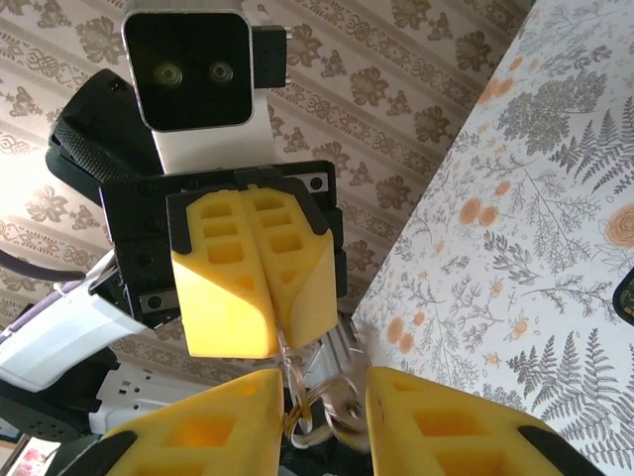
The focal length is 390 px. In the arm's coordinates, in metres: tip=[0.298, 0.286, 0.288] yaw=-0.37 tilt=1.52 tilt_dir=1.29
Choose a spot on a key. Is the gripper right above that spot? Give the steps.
Key: at (285, 349)
Where the gripper would land: right of the picture
Error right in the picture: about -0.003 m
Error up in the picture: about 0.010 m
Picture right, in the arm's axes = (cos(yaw), sin(yaw)) = (cos(-0.37), sin(-0.37)) = (0.932, -0.362)
Picture up, in the arm's axes = (-sin(yaw), cos(yaw)) = (0.362, 0.932)
Move = error right * picture right + error up * picture up = -0.003 * (0.932, -0.362) + 0.010 * (0.362, 0.932) = (0.001, 0.010) m
New position = tip + move = (0.298, 0.286) + (0.001, 0.010) = (0.299, 0.296) m
Distance to move = sqrt(0.001^2 + 0.010^2) = 0.010 m
Lined up (within 0.02 m)? 0.010 < 0.02, so yes
